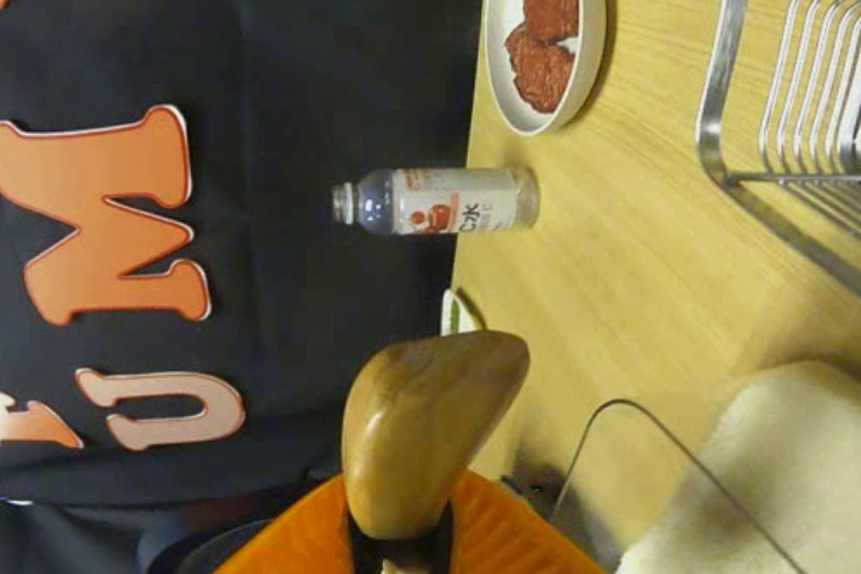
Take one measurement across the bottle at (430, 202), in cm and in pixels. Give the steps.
Physical span ≈ 18.8 cm
Opposite edges: (331, 202), (536, 202)
Span in the image = 536 - 331 = 205 px
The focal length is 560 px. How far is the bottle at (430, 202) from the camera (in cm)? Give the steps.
Depth = focal length × physical span / span in the image = 560 × 18.8 / 205 = 51.4 cm
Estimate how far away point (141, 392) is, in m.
0.936
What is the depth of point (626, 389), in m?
0.371
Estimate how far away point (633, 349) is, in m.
0.365
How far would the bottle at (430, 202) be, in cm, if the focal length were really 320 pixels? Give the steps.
Depth = focal length × physical span / span in the image = 320 × 18.8 / 205 = 29.3 cm
